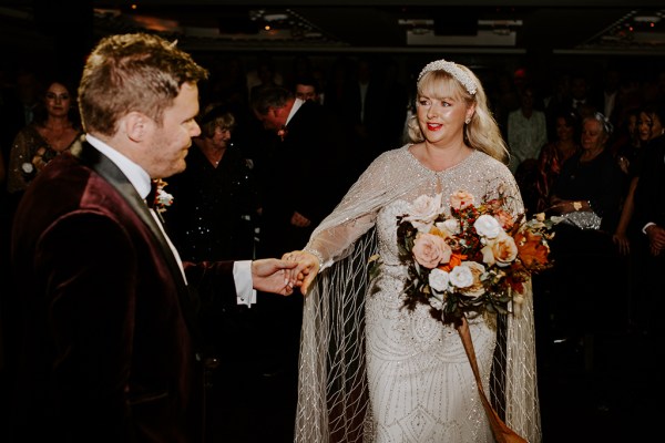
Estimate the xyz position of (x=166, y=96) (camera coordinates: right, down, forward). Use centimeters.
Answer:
(-37, -28, 177)

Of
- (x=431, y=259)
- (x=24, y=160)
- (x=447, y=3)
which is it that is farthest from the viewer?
(x=447, y=3)

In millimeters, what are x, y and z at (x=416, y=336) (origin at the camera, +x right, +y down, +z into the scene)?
(333, 457, 3193)

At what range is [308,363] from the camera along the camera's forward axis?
3432mm

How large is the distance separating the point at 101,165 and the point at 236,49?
13976 millimetres

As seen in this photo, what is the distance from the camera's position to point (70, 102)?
557cm

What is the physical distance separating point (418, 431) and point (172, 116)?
1841 mm

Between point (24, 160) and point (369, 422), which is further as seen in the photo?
point (24, 160)

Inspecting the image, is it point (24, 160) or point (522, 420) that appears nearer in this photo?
point (522, 420)

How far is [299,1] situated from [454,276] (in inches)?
252

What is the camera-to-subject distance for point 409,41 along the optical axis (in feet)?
49.3

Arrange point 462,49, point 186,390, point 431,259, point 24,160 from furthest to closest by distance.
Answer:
point 462,49 → point 24,160 → point 431,259 → point 186,390

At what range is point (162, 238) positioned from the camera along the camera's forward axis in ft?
5.71

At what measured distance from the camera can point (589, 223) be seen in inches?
224

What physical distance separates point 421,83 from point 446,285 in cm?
100

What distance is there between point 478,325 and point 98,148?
6.25 feet

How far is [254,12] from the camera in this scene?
39.3 feet

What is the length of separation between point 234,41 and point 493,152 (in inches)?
481

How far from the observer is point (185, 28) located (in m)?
15.1

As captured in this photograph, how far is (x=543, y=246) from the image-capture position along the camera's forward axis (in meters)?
2.71

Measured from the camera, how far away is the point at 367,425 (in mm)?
3602

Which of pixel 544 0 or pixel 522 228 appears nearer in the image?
pixel 522 228

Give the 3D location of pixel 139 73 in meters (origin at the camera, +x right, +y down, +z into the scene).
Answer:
(-0.42, -0.32, 1.73)
